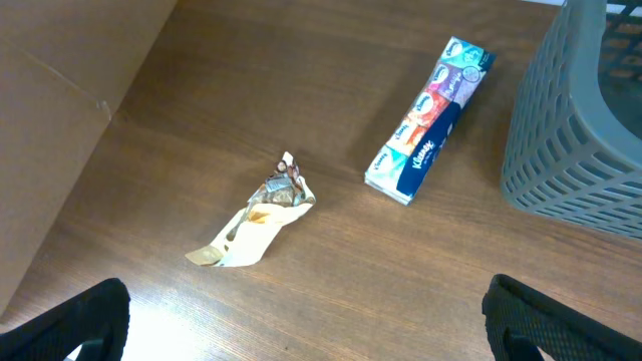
Tell me the gap between the fingertips and the basket at pixel (572, 170). (in centimeters) Answer: ~28.8 cm
